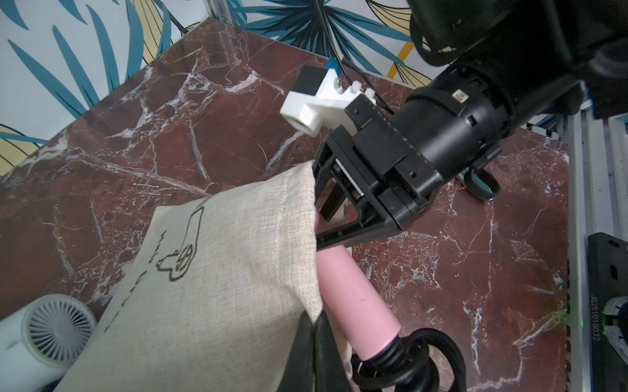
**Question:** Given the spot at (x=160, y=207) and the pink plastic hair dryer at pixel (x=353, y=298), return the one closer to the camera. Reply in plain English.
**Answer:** The pink plastic hair dryer at pixel (x=353, y=298) is closer to the camera.

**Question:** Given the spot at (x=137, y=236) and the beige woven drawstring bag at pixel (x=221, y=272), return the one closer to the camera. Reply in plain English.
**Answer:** The beige woven drawstring bag at pixel (x=221, y=272) is closer to the camera.

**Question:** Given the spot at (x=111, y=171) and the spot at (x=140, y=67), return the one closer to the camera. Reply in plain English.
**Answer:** The spot at (x=111, y=171) is closer to the camera.

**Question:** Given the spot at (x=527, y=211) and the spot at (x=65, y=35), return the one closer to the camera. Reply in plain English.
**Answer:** The spot at (x=527, y=211) is closer to the camera.

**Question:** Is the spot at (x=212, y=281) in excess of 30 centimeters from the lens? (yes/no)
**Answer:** No.

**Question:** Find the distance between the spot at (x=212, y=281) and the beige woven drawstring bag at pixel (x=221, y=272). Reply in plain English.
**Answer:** Somewhere around 0.7 centimeters.

